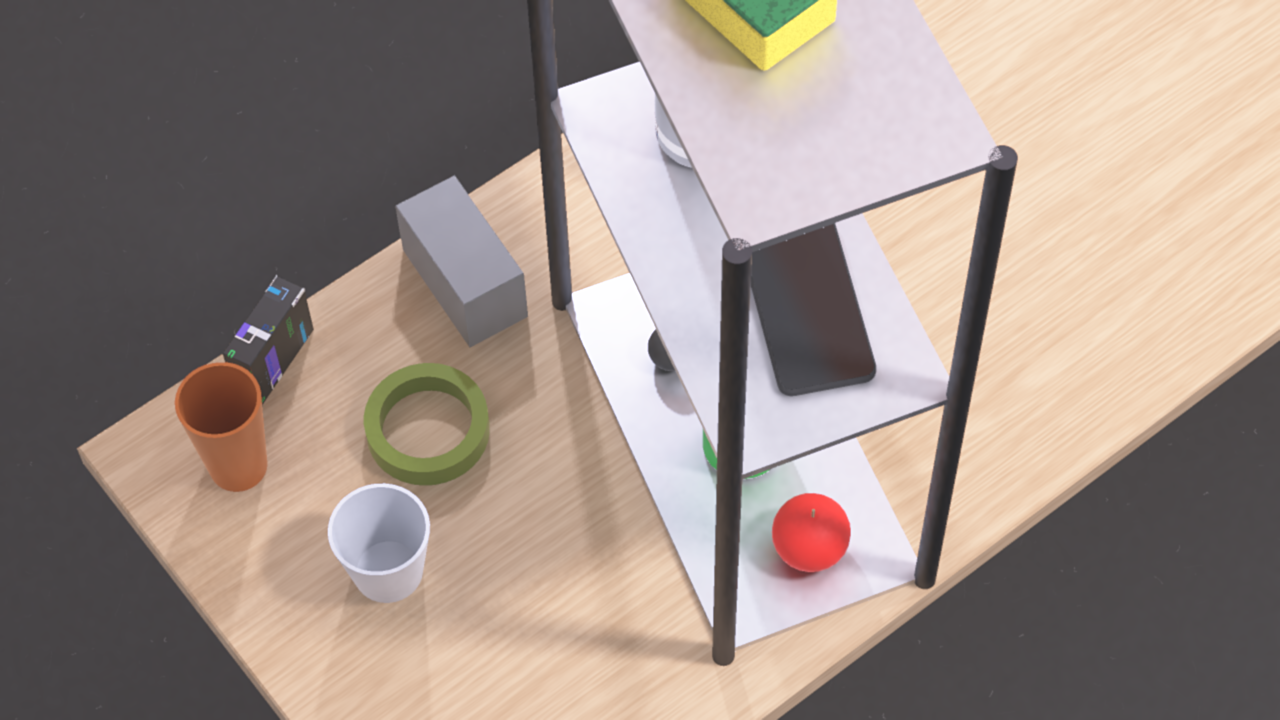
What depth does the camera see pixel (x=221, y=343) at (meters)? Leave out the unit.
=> 2.96
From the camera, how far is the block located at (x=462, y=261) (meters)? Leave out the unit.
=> 2.20
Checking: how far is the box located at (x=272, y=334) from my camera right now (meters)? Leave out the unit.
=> 2.17
